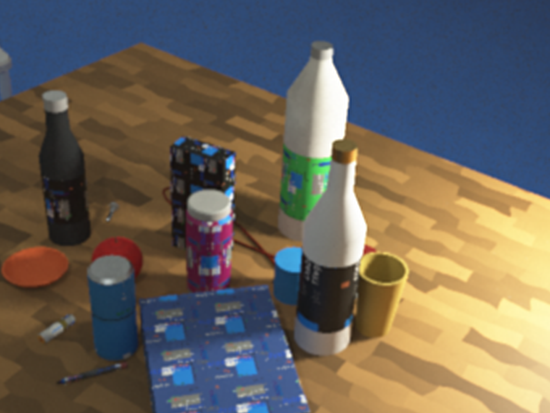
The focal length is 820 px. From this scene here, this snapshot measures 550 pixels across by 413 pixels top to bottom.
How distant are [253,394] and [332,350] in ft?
0.562

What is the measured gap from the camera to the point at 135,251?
1.157 m

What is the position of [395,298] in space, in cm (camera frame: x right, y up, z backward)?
(16.0, -12.3, -107.0)

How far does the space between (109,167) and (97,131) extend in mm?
123

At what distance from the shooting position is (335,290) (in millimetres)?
1017

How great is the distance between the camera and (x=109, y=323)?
1.017 metres

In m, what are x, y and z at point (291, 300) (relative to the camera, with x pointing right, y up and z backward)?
(0.025, -0.133, -1.156)

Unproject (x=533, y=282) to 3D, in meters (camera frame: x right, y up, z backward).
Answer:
(0.400, -0.118, -1.228)

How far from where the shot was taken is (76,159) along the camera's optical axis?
1178 millimetres

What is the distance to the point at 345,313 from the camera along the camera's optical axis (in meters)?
1.048

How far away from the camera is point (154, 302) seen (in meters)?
1.065

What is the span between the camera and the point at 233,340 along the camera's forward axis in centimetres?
101.2

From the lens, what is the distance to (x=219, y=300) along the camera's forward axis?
42.24 inches

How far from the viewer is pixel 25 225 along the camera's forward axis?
128.2 centimetres
